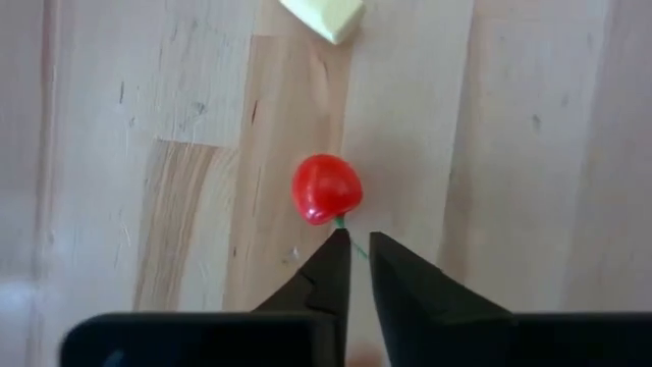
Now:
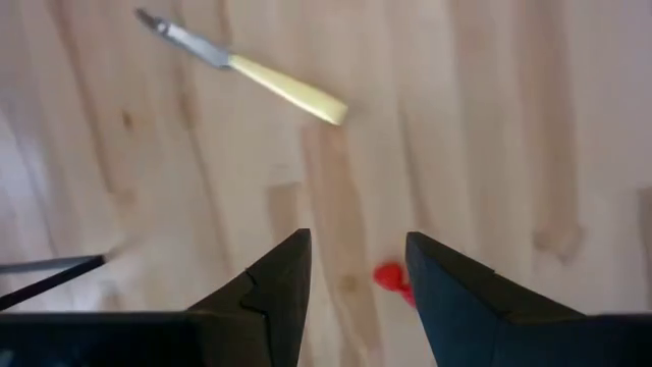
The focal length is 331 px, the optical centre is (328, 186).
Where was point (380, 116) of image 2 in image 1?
[425, 54]
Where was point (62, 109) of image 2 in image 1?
out of view
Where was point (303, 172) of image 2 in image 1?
[234, 129]
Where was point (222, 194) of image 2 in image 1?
[65, 131]
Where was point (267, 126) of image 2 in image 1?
[190, 18]
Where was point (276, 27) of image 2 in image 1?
out of view
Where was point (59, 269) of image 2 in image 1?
out of view
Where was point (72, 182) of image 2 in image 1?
out of view
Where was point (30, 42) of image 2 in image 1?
out of view
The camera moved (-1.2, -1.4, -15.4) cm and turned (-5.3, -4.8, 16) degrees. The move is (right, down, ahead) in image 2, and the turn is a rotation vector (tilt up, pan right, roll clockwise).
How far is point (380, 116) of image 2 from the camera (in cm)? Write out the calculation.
Match in image 1: (425, 54)
Lens distortion: small
Corrected for the turn = (425, 54) rotated by (5.3, 4.8, -16) degrees = (413, -14)
Parallax in y = -14 − 116 = -130 px
Pixels from centre = -14 − 186 = -200 px
Depth = (focal length × move down − pixels from centre × move ahead) ÷ parallax = (331 × (-1.4) − (-200) × (-15.4)) ÷ (-130) = (-463.4 − 3080) ÷ (-130) = -3543.4 ÷ (-130) = 27.3 cm
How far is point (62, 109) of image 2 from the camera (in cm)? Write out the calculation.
Match in image 1: out of view, so can't triangulate
Depth by eye ≈ 33.3 cm
